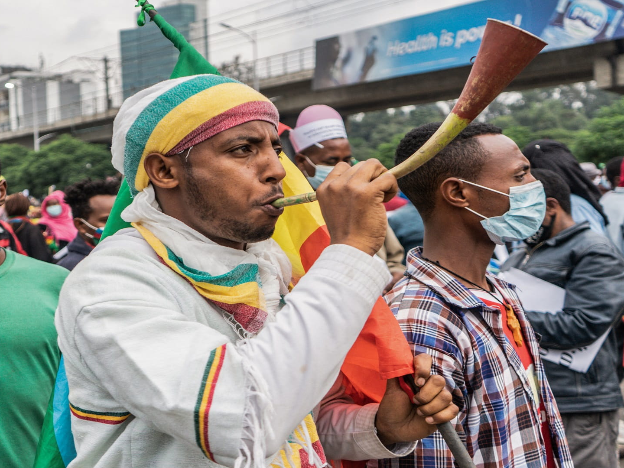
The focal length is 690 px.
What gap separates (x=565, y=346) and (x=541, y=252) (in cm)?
56

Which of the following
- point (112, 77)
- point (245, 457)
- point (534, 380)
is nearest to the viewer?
point (245, 457)

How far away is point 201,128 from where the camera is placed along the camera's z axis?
1549mm

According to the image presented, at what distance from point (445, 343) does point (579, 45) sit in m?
26.6

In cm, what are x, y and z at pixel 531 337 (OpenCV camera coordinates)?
(76, 36, 239)

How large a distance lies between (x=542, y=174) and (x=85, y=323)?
301 centimetres

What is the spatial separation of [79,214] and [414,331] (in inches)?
153

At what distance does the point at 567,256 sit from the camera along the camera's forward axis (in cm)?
350

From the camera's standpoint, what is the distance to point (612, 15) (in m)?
24.7

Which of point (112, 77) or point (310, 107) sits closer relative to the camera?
point (310, 107)

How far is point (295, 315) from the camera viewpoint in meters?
1.31

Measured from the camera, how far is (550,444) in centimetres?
226

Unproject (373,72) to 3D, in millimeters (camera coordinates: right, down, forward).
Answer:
(2879, -7600, 32419)

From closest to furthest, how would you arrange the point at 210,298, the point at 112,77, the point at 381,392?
the point at 210,298
the point at 381,392
the point at 112,77

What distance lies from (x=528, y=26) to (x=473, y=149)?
2615 centimetres

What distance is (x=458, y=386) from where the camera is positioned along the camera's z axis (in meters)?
2.02

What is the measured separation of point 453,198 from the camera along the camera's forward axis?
2449 mm

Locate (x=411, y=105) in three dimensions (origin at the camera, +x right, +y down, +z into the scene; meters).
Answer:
(5.10, -6.61, 35.48)

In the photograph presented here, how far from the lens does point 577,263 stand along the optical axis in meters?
3.47

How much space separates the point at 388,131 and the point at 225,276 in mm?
75636

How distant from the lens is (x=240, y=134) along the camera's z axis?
1574 millimetres

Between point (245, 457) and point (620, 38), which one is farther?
point (620, 38)

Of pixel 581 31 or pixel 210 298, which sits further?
pixel 581 31
